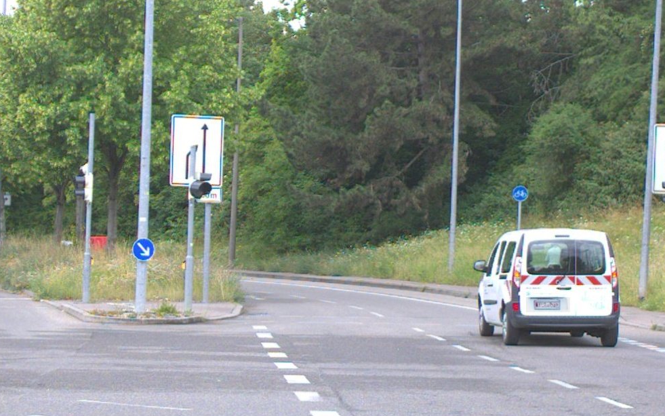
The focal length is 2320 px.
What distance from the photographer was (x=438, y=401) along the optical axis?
2253cm

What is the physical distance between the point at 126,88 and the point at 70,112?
1978 millimetres

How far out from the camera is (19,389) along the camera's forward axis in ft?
76.6

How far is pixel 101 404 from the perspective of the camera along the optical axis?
838 inches

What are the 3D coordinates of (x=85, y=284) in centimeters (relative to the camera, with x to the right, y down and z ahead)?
(-582, 178, 5443)

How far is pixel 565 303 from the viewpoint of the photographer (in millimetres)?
34880

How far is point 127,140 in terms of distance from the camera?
2499 inches

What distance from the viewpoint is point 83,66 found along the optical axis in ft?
202

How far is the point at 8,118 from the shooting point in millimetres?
70821

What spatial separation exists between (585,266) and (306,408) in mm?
14489

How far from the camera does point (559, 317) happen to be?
115ft

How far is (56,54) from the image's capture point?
2400 inches

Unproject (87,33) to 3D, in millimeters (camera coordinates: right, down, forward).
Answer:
(-6640, -4700, 62959)

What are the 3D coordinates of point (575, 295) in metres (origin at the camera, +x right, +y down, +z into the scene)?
(3.64, 1.31, 35.02)
